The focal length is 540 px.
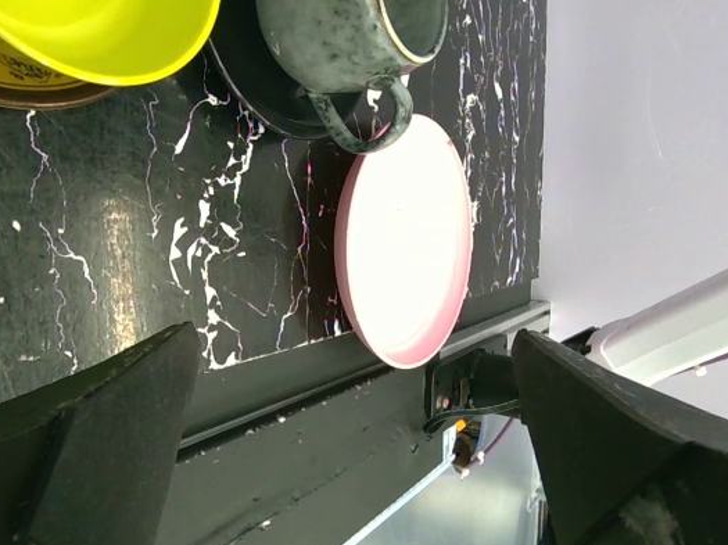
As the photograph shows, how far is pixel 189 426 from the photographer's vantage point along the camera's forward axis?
298mm

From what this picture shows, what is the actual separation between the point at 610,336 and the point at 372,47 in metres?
0.340

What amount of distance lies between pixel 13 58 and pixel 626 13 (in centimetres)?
77.9

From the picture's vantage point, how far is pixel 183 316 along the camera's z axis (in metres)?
0.283

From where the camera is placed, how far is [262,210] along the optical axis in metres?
0.325

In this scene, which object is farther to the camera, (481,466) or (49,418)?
(481,466)

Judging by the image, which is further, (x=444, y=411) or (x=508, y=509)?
(x=508, y=509)

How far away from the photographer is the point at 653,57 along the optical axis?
2.375 ft

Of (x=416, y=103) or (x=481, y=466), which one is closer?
(x=416, y=103)

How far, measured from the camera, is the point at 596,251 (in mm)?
793

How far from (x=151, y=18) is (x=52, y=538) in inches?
8.28

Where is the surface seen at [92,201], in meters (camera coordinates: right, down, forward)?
(-0.120, -0.031, 0.238)

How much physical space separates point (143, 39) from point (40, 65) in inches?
2.30

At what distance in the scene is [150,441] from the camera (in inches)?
4.47

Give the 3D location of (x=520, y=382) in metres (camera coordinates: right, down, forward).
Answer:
(0.042, 0.030, 0.146)

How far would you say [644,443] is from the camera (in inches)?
3.26

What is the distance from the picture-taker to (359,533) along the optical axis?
43.0cm
